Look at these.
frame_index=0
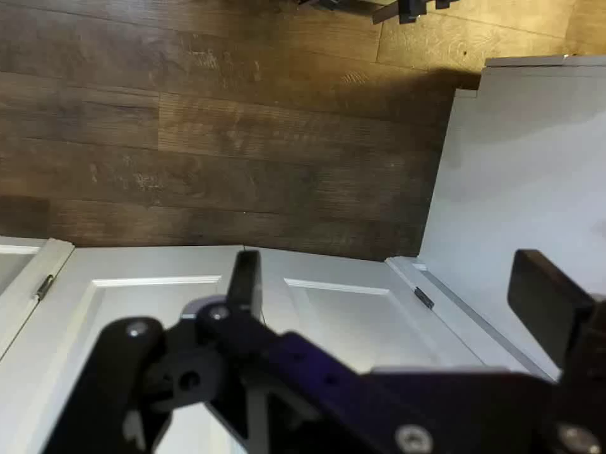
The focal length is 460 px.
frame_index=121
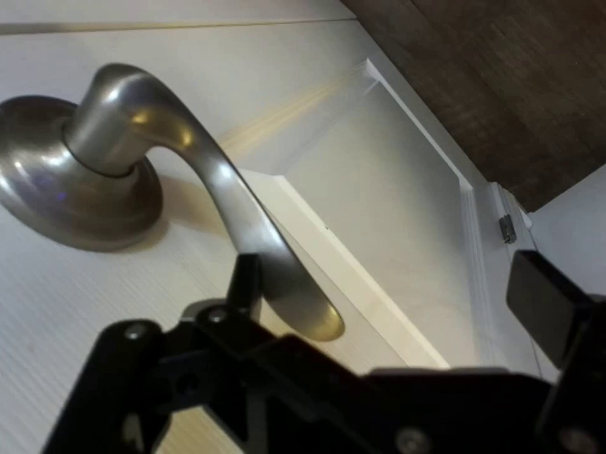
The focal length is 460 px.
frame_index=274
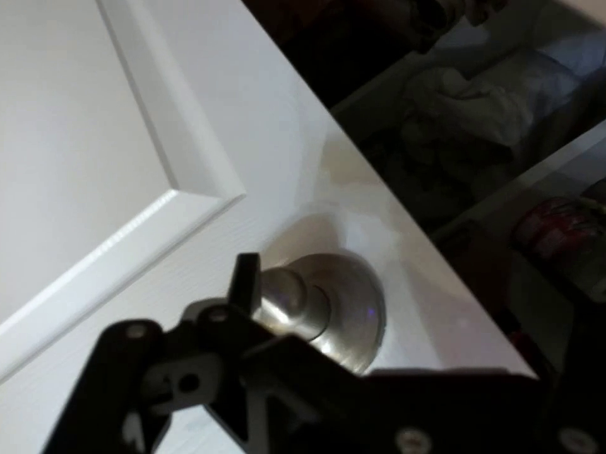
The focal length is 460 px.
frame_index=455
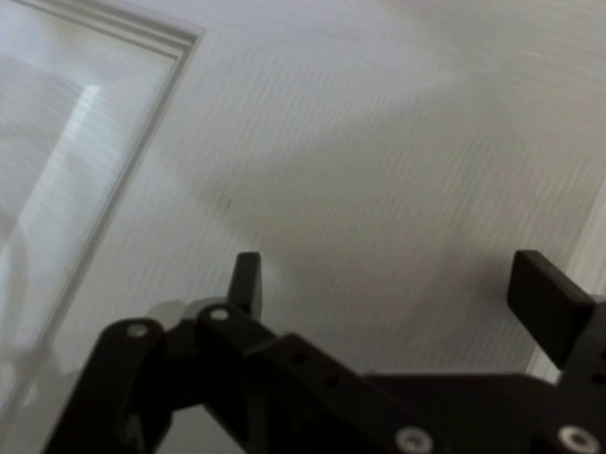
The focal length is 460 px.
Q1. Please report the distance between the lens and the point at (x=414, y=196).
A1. Approximately 0.18 metres.

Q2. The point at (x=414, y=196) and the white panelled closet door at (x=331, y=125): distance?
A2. My estimate is 0.05 metres.

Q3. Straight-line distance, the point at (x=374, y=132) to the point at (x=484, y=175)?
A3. Roughly 0.05 metres.

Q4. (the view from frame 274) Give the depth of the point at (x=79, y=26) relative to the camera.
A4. Estimated at 0.47 metres.

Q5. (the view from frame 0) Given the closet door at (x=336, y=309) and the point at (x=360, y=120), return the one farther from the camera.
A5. The point at (x=360, y=120) is farther.

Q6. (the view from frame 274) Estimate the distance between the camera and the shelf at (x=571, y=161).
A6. Estimated at 0.54 metres.

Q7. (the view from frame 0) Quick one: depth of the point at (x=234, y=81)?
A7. Close to 1.24 metres.

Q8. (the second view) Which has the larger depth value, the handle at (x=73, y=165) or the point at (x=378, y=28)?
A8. the point at (x=378, y=28)

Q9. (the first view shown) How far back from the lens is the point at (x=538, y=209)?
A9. Its depth is about 1.04 metres.

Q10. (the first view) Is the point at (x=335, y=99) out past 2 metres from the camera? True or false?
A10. False

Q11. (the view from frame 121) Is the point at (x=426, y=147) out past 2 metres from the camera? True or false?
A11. False

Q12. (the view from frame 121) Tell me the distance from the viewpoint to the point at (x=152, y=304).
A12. That's 0.17 metres.

